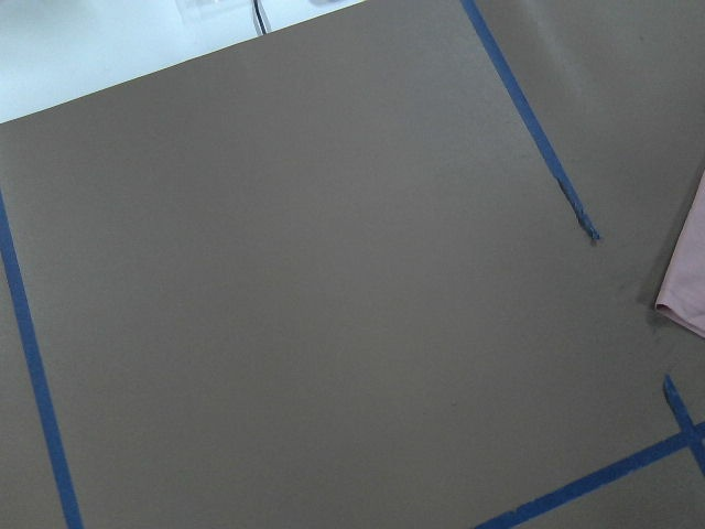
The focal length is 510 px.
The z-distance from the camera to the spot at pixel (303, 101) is 40.3cm.
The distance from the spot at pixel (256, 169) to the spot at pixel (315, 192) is 4.9cm.
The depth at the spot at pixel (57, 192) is 38.3cm.
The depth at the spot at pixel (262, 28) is 52.0cm.
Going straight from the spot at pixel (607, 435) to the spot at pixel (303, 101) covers 32.9cm.
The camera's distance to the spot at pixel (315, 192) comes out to 38.6cm.
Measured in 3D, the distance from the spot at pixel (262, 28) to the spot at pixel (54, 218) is 28.2cm.
